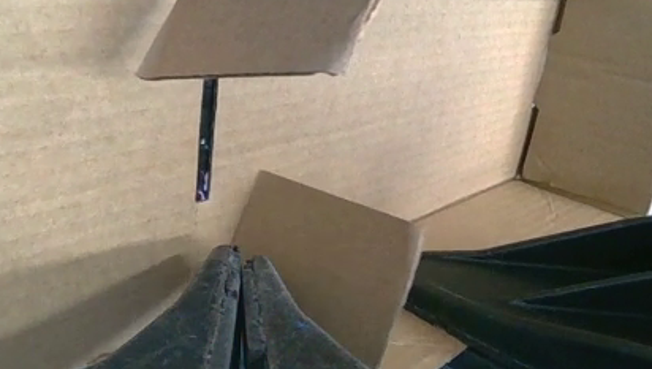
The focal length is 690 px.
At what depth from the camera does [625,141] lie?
0.254 meters

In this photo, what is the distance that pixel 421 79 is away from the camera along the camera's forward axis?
0.680ft

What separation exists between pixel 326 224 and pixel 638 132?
5.99 inches

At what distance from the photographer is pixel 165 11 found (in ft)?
0.417

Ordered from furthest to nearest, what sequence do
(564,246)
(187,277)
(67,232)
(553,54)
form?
(553,54) > (564,246) > (187,277) > (67,232)

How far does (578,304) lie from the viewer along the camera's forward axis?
16.7cm

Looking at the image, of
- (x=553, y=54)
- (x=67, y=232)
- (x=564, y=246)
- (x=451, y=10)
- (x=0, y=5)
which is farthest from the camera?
(x=553, y=54)

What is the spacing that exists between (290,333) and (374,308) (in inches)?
1.65

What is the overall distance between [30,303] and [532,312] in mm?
110

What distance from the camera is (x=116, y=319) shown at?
0.141m

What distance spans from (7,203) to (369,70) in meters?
0.104

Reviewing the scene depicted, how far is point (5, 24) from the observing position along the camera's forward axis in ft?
0.338

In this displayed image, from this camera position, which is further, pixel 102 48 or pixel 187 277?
pixel 187 277

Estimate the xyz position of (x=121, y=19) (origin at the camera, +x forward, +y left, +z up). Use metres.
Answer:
(0.120, 0.037, 0.030)

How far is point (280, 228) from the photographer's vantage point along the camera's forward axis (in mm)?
154

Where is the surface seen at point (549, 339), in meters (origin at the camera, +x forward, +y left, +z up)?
(0.151, -0.047, -0.033)

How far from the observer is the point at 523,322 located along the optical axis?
15.6 cm

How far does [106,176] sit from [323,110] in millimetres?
65

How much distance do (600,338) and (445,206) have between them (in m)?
0.106

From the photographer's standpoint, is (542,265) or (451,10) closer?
(542,265)

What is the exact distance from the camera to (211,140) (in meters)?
0.147

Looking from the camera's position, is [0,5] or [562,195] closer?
[0,5]

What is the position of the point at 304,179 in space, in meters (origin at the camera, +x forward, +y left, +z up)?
(0.177, 0.006, 0.001)
